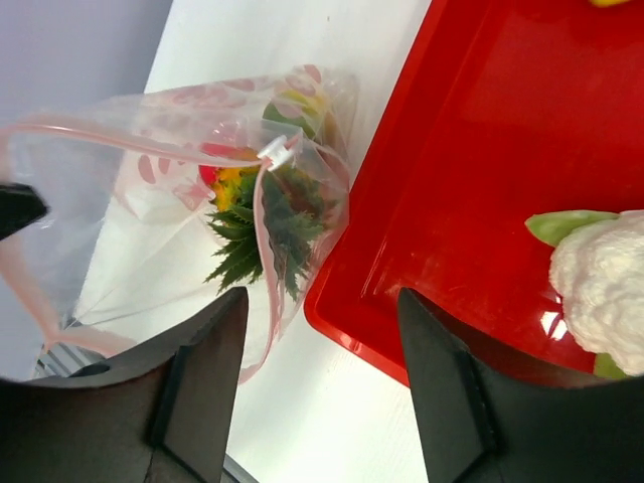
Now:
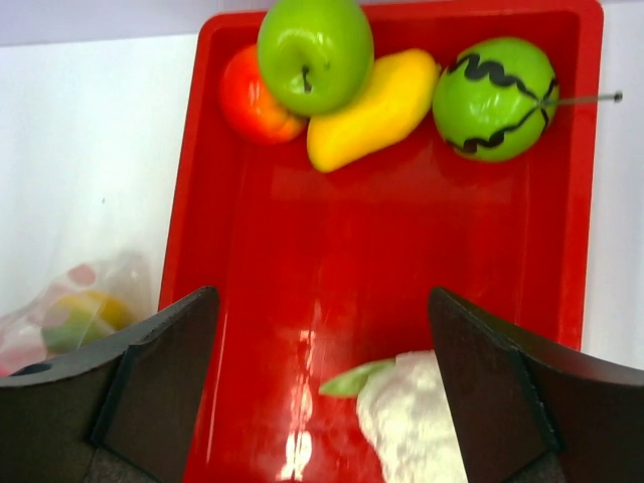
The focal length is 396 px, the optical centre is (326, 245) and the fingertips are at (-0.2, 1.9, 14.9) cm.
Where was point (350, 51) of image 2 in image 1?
out of view
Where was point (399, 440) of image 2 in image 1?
[615, 278]
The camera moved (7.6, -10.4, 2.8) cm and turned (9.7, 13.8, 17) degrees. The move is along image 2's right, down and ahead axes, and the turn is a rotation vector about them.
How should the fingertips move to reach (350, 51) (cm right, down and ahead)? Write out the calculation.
In image 1: out of view, so can't triangulate
Estimated depth ~ 24.3 cm
Right of the camera = (x - centre x) * depth / focal length = (350 - 326) * 24.3 / 396 = 1.5 cm
Down from the camera = (y - centre y) * depth / focal length = (51 - 245) * 24.3 / 396 = -11.9 cm
Offset = (right, down, depth) - fingertips = (1.5, -11.9, 24.3) - (-0.2, 1.9, 14.9) = (1.7, -13.8, 9.4) cm
Is that point where the fingertips would close? no
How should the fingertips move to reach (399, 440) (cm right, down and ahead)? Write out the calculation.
In image 1: (615, 278)
Lens distortion: small
Corrected for the turn = (615, 278) rotated by (-9.7, -13.8, -17) degrees = (498, 274)
Shift in y = 274 - 440 = -166 px
Pixels from centre = 274 - 245 = 29 px
Depth = (focal length * move down - pixels from centre * move ahead) / shift = (396 * (-10.4) - 29 * 2.8) / (-166) = (-4118.4 - 81.2) / (-166) = -4199.6 / (-166) = 25.3 cm
Right of the camera ~ 4.8 cm
Down from the camera ~ 12.6 cm
Offset = (right, down, depth) - fingertips = (4.8, 12.6, 25.3) - (-0.2, 1.9, 14.9) = (5.0, 10.7, 10.4) cm
Is that point where the fingertips would close? no
